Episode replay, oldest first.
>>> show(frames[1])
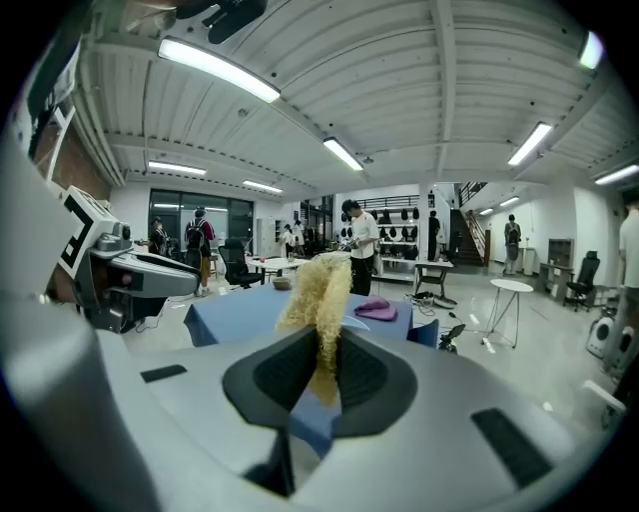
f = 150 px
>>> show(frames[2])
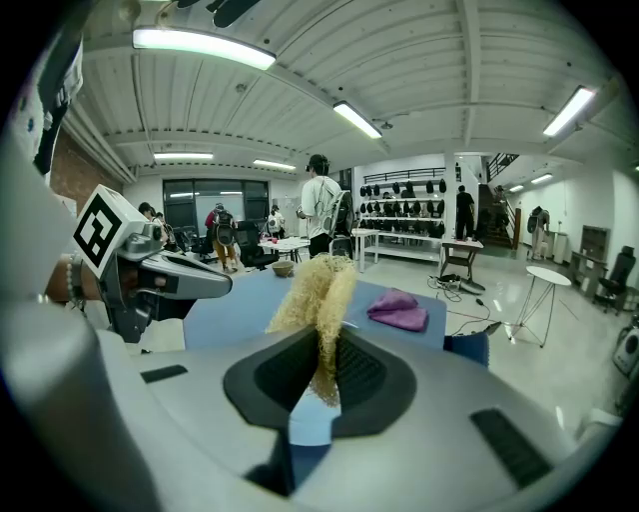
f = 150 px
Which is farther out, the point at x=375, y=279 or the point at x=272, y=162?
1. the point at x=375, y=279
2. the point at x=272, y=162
2
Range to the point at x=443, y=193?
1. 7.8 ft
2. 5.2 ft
1
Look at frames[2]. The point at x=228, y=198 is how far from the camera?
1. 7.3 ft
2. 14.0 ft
2
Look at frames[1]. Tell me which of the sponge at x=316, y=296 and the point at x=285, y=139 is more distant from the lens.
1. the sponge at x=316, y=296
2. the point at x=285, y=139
2
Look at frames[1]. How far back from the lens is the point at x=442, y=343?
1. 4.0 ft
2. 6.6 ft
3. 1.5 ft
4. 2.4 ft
4
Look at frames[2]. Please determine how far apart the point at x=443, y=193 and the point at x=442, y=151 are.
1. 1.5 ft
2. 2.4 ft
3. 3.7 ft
3
